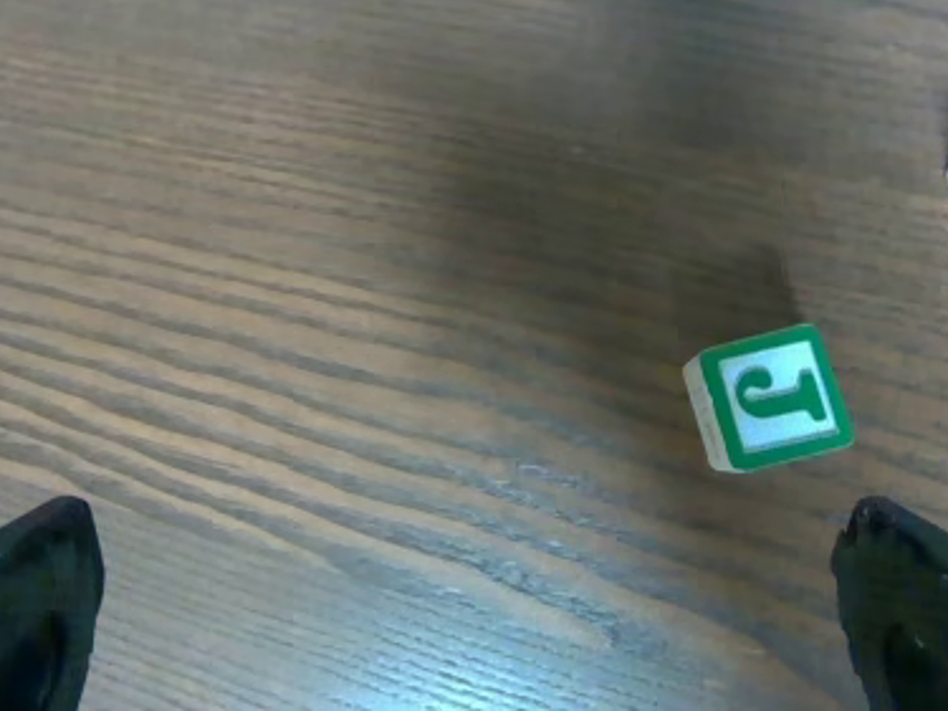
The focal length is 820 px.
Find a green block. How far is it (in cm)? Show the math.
Position in the image: (762, 380)
Endpoints: (752, 339), (784, 462)
Apparent span = √((784 − 752)² + (462 − 339)²) = 127 px
Actual span ≈ 2.9 cm
Distance from the camera = focal length × actual span ÷ apparent span = 820 × 2.9 ÷ 127 = 18.7 cm
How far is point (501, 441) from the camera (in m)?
0.23
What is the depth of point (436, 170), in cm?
25.2
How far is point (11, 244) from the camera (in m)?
0.27
